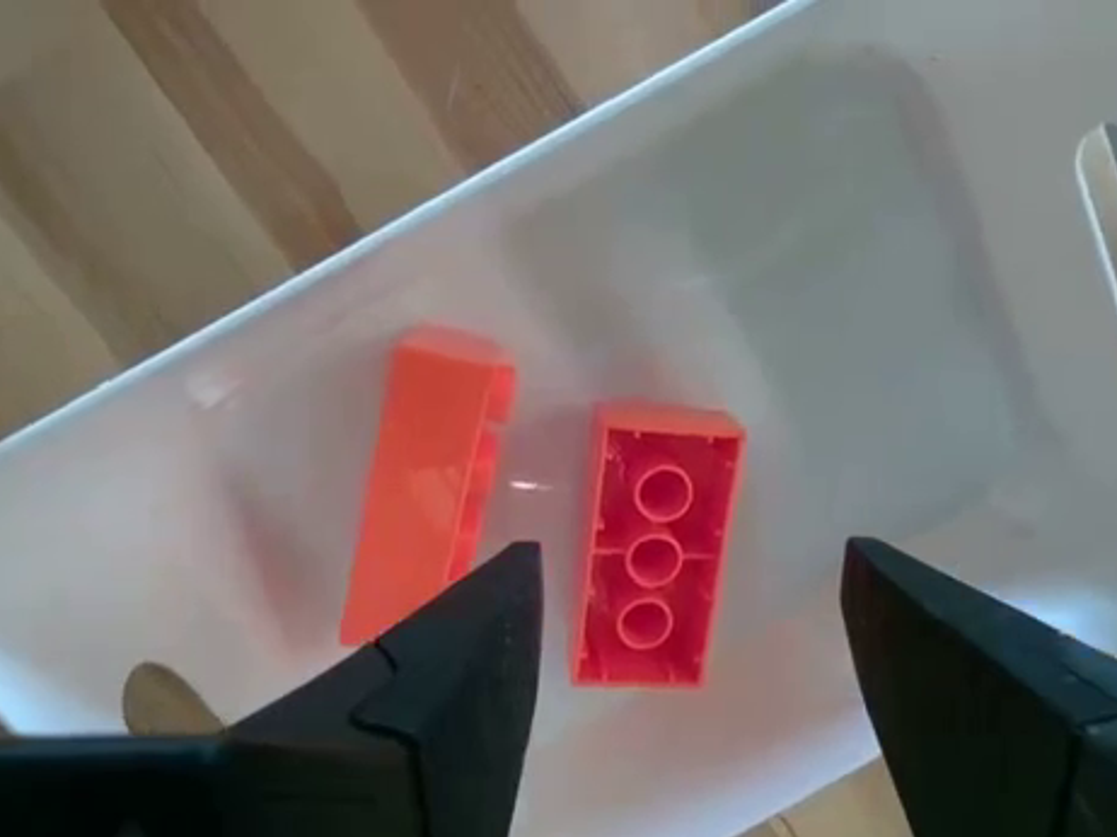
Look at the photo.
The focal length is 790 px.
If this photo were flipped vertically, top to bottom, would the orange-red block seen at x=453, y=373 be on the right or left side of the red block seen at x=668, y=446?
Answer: left
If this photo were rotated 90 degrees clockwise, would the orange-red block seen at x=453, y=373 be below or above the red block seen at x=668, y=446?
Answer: above
